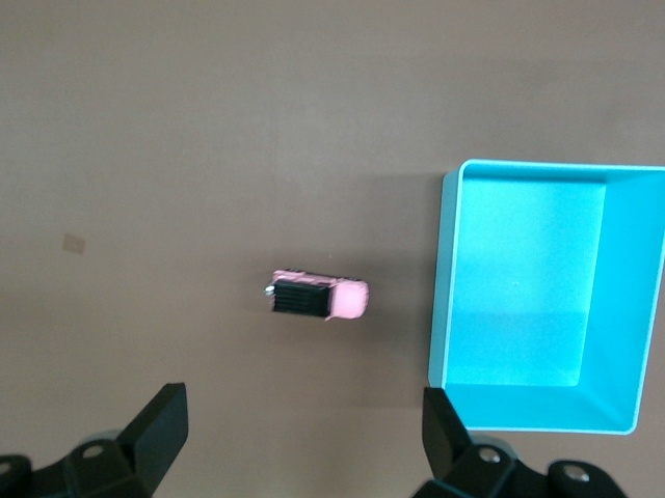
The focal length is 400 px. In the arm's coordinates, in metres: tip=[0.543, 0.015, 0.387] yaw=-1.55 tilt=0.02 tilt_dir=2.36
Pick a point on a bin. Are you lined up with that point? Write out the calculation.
Bin: at (447, 292)
Going straight down, the gripper lands at: (327, 257)
Gap right in the picture ≈ 0.143 m
Gap up in the picture ≈ -0.032 m
Picture right, in the arm's axes = (cos(yaw), sin(yaw)) = (cos(-1.55), sin(-1.55)) = (0.021, -1.000)
Picture up, in the arm's axes = (-sin(yaw), cos(yaw)) = (1.000, 0.021)
Move = gap right × picture right + gap up × picture up = 0.143 × (0.021, -1.000) + (-0.032) × (1.000, 0.021) = (-0.029, -0.144) m
Target = tip + move = (0.543, 0.015) + (-0.029, -0.144) = (0.514, -0.129) m
Length of the move = √((-0.029)² + (-0.144)²) = 0.147 m
Lined up (within 0.02 m)? 0.147 ≥ 0.02, so no
